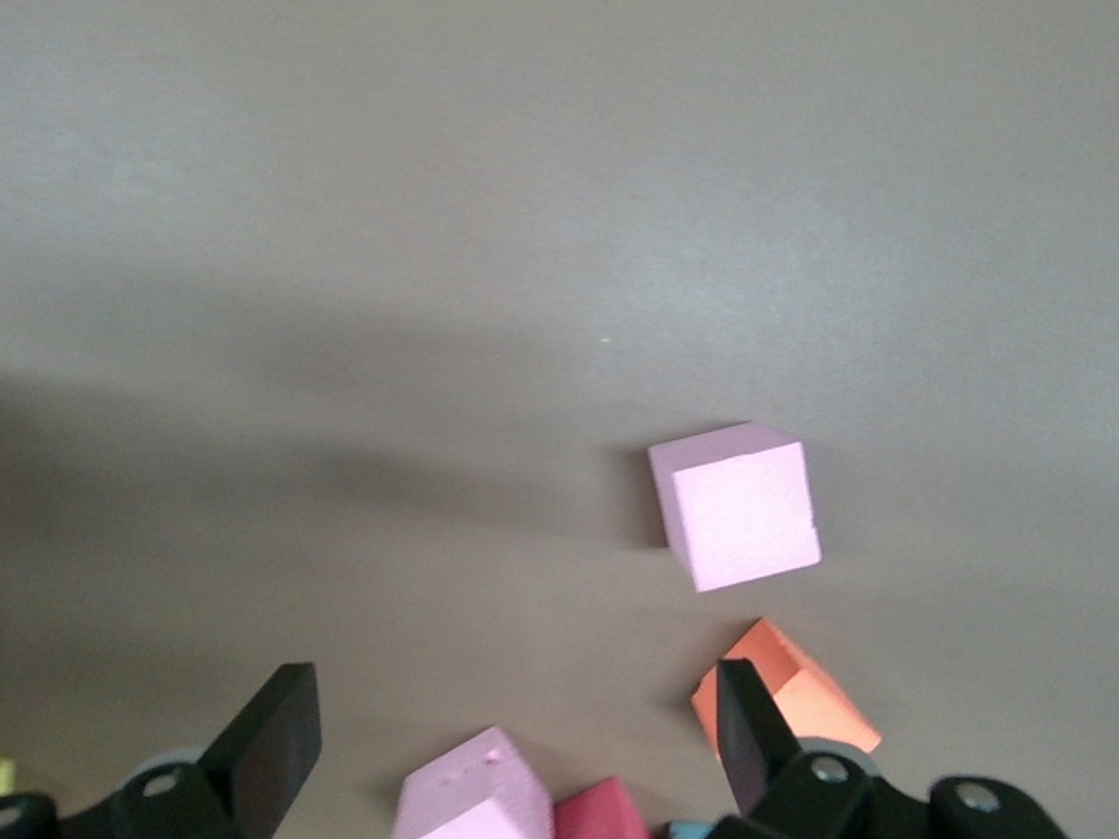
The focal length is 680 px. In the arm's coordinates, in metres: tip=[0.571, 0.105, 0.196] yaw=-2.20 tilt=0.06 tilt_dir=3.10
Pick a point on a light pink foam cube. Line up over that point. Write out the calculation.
Light pink foam cube: at (731, 485)
Where the gripper would land: (528, 474)
Error right in the image ≈ 0.092 m
Error up in the image ≈ 0.008 m
Image right, in the arm's axes = (cos(yaw), sin(yaw)) = (cos(-2.20), sin(-2.20)) = (-0.589, -0.808)
Image up, in the arm's axes = (-sin(yaw), cos(yaw)) = (0.808, -0.589)
Move = error right × image right + error up × image up = 0.092 × (-0.589, -0.808) + 0.008 × (0.808, -0.589) = (-0.048, -0.079) m
Target = tip + move = (0.571, 0.105) + (-0.048, -0.079) = (0.523, 0.026) m
Distance to move = √((-0.048)² + (-0.079)²) = 0.092 m
Lined up to begin with (within 0.02 m)? 0.092 ≥ 0.02, so no
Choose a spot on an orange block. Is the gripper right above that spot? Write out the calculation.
Orange block: at (813, 703)
Where the gripper would land: (528, 474)
Error right in the image ≈ 0.138 m
Error up in the image ≈ -0.105 m
Image right, in the arm's axes = (cos(yaw), sin(yaw)) = (cos(-2.20), sin(-2.20)) = (-0.589, -0.808)
Image up, in the arm's axes = (-sin(yaw), cos(yaw)) = (0.808, -0.589)
Move = error right × image right + error up × image up = 0.138 × (-0.589, -0.808) + (-0.105) × (0.808, -0.589) = (-0.166, -0.050) m
Target = tip + move = (0.571, 0.105) + (-0.166, -0.050) = (0.405, 0.055) m
Distance to move = √((-0.166)² + (-0.050)²) = 0.173 m
Lined up (within 0.02 m)? 0.173 ≥ 0.02, so no
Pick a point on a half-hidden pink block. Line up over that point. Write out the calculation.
Half-hidden pink block: at (479, 790)
Where the gripper would land: (528, 474)
Error right in the image ≈ -0.027 m
Error up in the image ≈ -0.153 m
Image right, in the arm's axes = (cos(yaw), sin(yaw)) = (cos(-2.20), sin(-2.20)) = (-0.589, -0.808)
Image up, in the arm's axes = (-sin(yaw), cos(yaw)) = (0.808, -0.589)
Move = error right × image right + error up × image up = -0.027 × (-0.589, -0.808) + (-0.153) × (0.808, -0.589) = (-0.108, 0.112) m
Target = tip + move = (0.571, 0.105) + (-0.108, 0.112) = (0.463, 0.217) m
Distance to move = √((-0.108)² + 0.112²) = 0.156 m
Lined up to begin with (within 0.02 m)? 0.156 ≥ 0.02, so no
